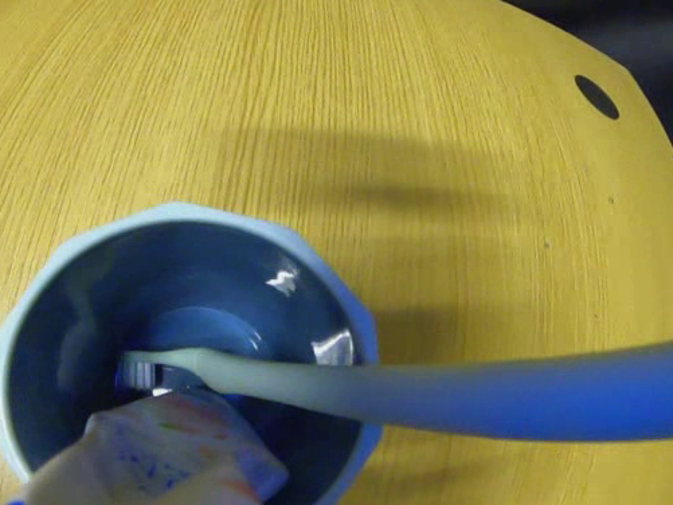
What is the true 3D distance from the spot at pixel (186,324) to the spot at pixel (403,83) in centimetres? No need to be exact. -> 21
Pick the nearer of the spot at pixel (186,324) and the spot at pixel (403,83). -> spot at pixel (186,324)
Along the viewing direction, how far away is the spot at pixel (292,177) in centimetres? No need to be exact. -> 21
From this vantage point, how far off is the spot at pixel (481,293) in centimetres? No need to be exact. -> 21
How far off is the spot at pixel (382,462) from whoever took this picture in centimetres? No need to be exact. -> 17
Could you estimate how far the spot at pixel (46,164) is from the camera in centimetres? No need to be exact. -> 18
